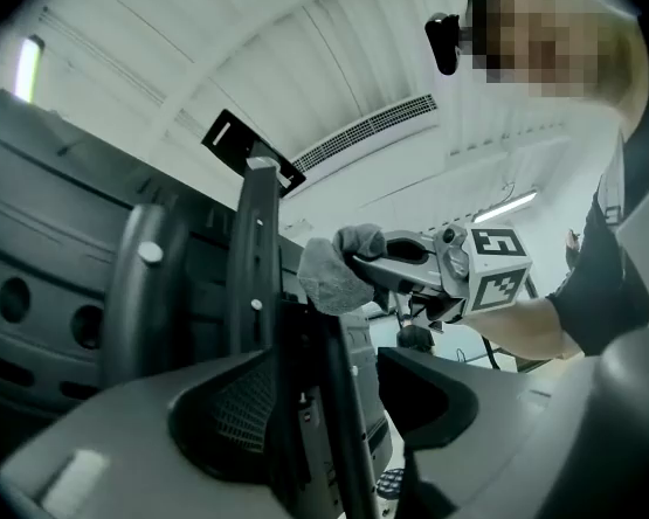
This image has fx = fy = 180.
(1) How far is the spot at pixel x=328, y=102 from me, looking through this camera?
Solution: 41.9 inches
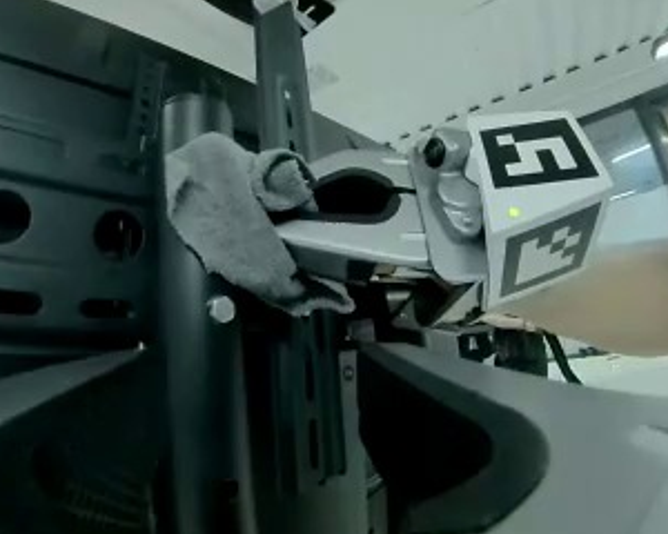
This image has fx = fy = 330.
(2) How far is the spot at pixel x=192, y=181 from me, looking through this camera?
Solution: 6.4 inches
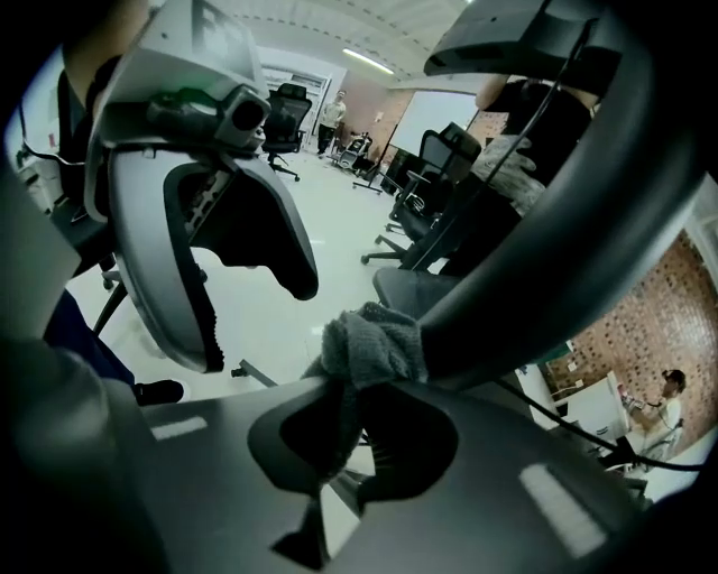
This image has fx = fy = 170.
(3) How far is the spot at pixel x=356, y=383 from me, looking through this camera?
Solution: 3.5 inches
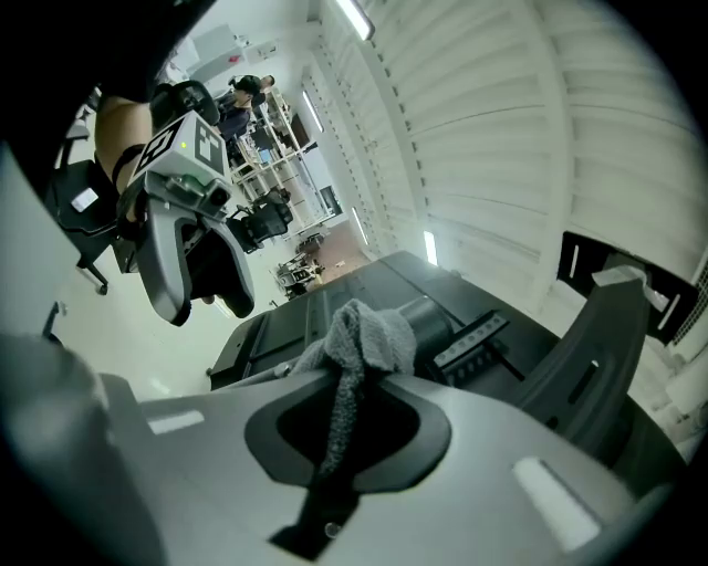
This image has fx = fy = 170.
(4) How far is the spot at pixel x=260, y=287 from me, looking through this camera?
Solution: 110.3 inches
